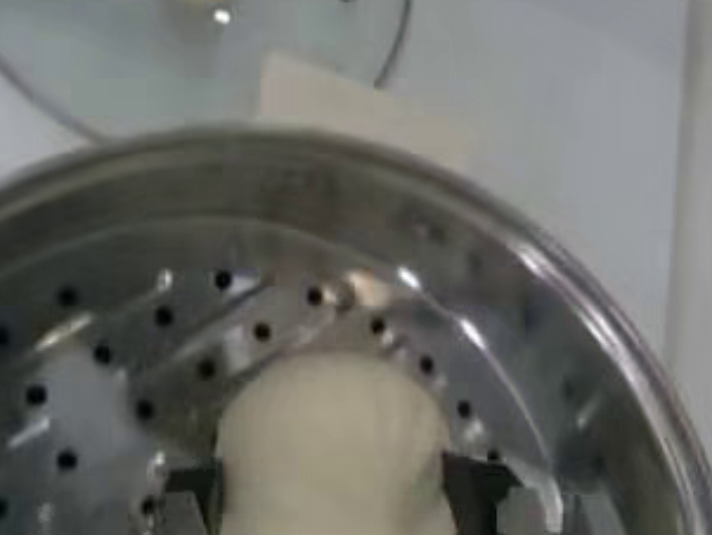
- Please determine how far apart the perforated tray located at (17, 467) and the spot at pixel (540, 223) are. A rough figure will do. Reply in plain English.
- That's roughly 15 in.
- how far between the spot at pixel (604, 396) and the spot at pixel (74, 133)
A rough figure will do. Reply in plain English.
- Estimated: 12 in.
- The spot at pixel (230, 112) and the spot at pixel (46, 344): which is further from the camera? Reply in plain English.
- The spot at pixel (230, 112) is more distant.
